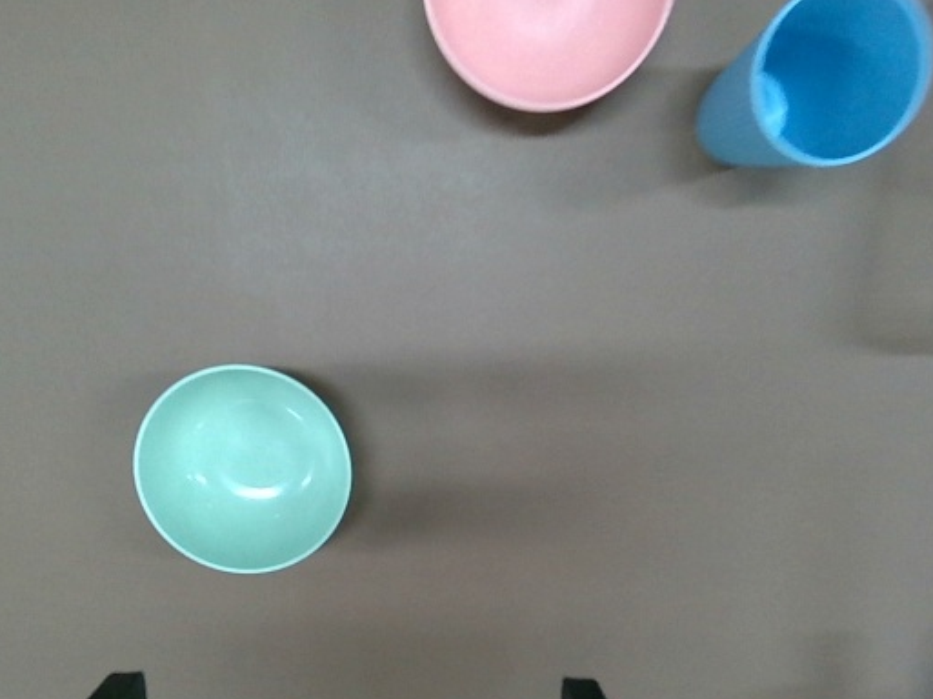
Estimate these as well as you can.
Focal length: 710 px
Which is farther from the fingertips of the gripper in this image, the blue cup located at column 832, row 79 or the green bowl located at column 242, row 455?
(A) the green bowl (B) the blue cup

(B)

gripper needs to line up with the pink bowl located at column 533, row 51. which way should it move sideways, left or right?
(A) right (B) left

(A)

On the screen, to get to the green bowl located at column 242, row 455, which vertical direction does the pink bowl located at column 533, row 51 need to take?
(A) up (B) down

(B)

